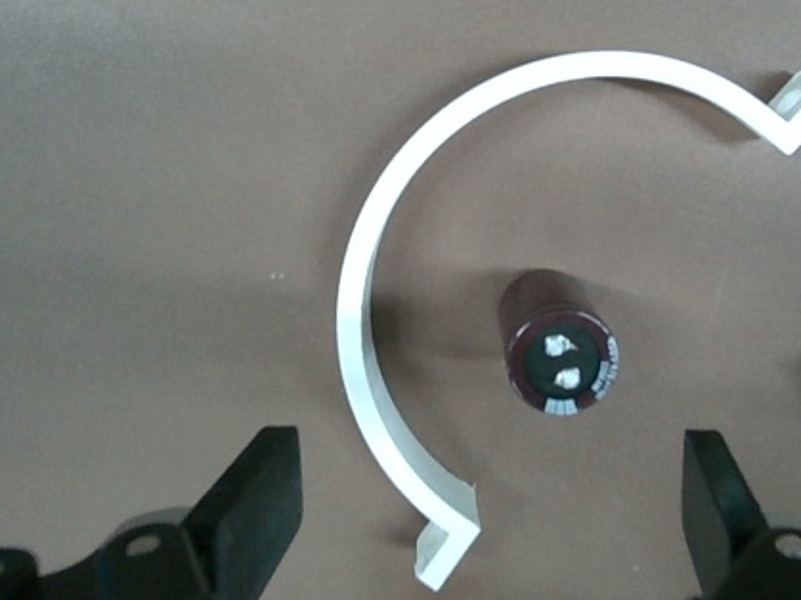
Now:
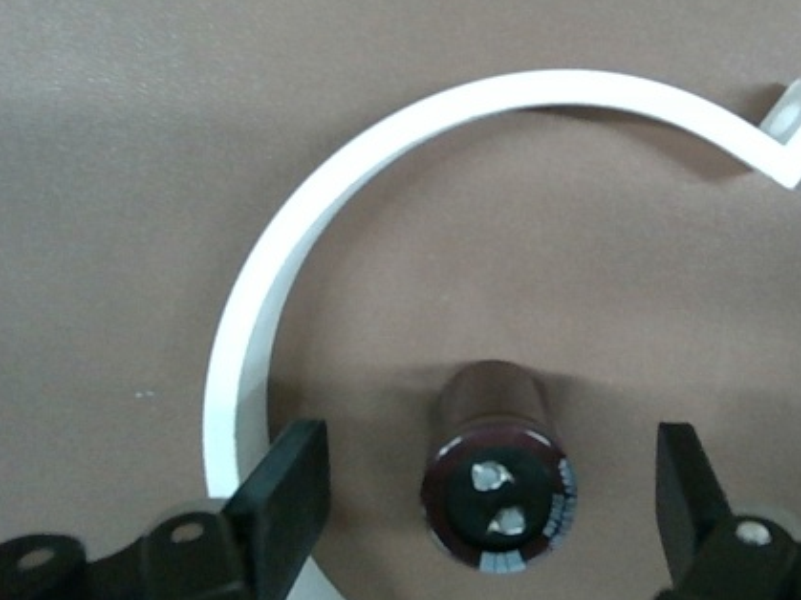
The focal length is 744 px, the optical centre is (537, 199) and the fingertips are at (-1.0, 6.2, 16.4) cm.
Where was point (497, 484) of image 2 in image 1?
[562, 352]
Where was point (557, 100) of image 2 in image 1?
[616, 74]
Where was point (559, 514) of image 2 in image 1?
[604, 376]
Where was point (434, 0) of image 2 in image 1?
out of view
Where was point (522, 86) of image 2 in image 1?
[591, 62]
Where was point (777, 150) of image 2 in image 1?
[782, 124]
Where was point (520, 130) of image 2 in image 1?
[583, 93]
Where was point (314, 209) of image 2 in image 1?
[426, 149]
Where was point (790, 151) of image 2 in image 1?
[792, 127]
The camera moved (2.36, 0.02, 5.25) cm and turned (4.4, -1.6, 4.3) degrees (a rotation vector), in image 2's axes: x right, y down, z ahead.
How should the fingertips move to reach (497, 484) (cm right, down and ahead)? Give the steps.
In image 1: (562, 352)
Lens distortion: small
Corrected for the turn = (562, 352) rotated by (-4.4, 1.6, -4.3) degrees = (597, 410)
Shift in x = 597 − 497 = 100 px
Pixels from centre = 597 − 537 = 60 px
Depth = (focal length × move right − pixels from centre × move ahead) / shift = (744 × 2.36 − 60 × 5.25) / 100 = (1755.84 − 315) / 100 = 1440.84 / 100 = 14.4 cm
Right of the camera = (x − centre x) × depth / focal length = (497 − 537) × 14.4 / 744 = -0.8 cm
Down from the camera = (y − centre y) × depth / focal length = (484 − 199) × 14.4 / 744 = 5.5 cm
From the fingertips = (right, down, depth) − fingertips = (-0.8, 5.5, 14.4) − (-1.0, 6.2, 16.4) = (0.2, -0.7, -2.0) cm
Would the fingertips close on that exact spot? yes
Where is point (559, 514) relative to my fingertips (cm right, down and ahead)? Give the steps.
In image 1: (604, 376)
Lens distortion: small
Corrected for the turn = (604, 376) rotated by (-4.4, 1.6, -4.3) degrees = (642, 432)
Shift in x = 642 − 559 = 83 px
Pixels from centre = 642 − 537 = 105 px
Depth = (focal length × move right − pixels from centre × move ahead) / shift = (744 × 2.36 − 105 × 5.25) / 83 = (1755.84 − 551.25) / 83 = 1204.59 / 83 = 14.5 cm
Right of the camera = (x − centre x) × depth / focal length = (559 − 537) × 14.5 / 744 = 0.4 cm
Down from the camera = (y − centre y) × depth / focal length = (514 − 199) × 14.5 / 744 = 6.1 cm
From the fingertips = (right, down, depth) − fingertips = (0.4, 6.1, 14.5) − (-1.0, 6.2, 16.4) = (1.4, -0.1, -1.9) cm
Would the fingertips close on that exact spot? yes
